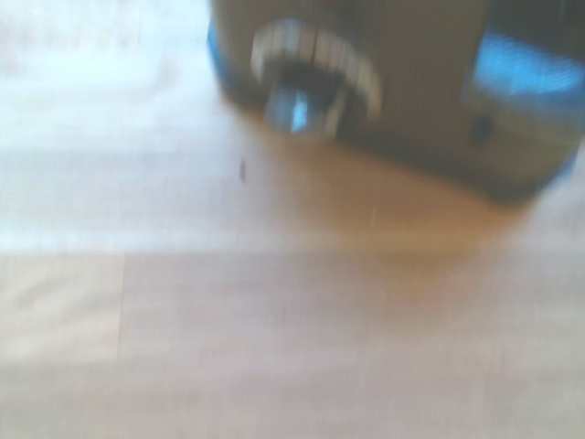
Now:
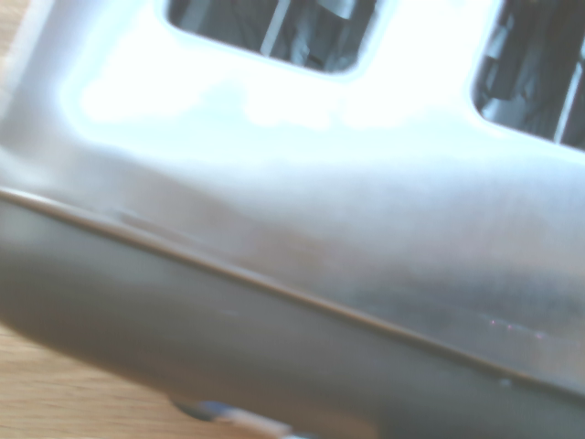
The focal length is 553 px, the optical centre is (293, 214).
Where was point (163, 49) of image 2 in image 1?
out of view
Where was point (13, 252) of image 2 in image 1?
out of view
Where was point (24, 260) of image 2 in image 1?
out of view
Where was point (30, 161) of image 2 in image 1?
out of view
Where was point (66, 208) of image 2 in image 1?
out of view
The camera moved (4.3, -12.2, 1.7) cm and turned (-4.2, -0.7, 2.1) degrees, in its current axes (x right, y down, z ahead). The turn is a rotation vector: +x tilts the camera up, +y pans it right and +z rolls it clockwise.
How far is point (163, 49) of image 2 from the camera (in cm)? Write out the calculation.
Same point in image 1: out of view, so can't triangulate
Depth ≈ 11.0 cm
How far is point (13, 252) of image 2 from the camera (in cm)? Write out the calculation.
Same point in image 1: out of view, so can't triangulate
Depth ≈ 11.1 cm
